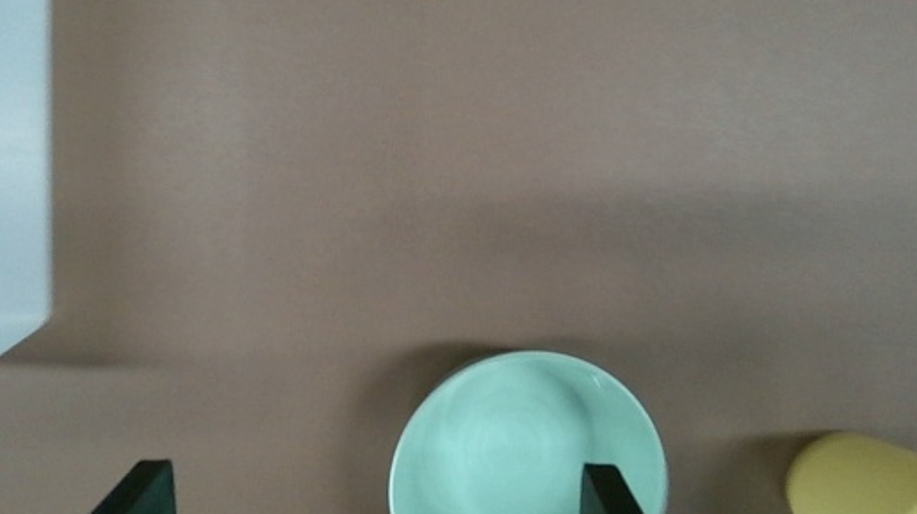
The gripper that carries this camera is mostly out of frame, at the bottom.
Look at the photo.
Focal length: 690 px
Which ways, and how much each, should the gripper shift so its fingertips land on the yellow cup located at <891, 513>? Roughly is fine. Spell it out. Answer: Right by two hundred millimetres, then down by fifty-six millimetres, then forward by one hundred seven millimetres
